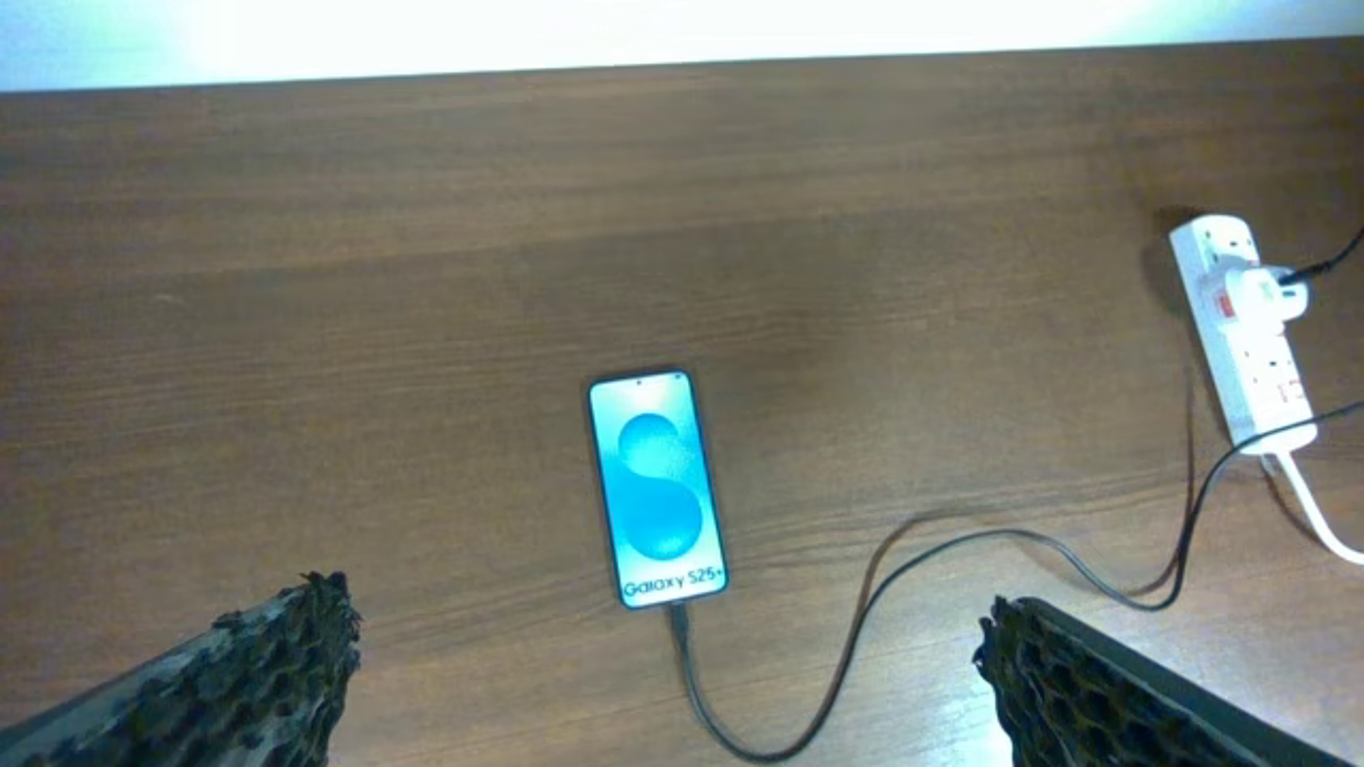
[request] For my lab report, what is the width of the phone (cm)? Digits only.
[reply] 7.5
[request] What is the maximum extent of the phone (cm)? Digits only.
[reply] 15.9
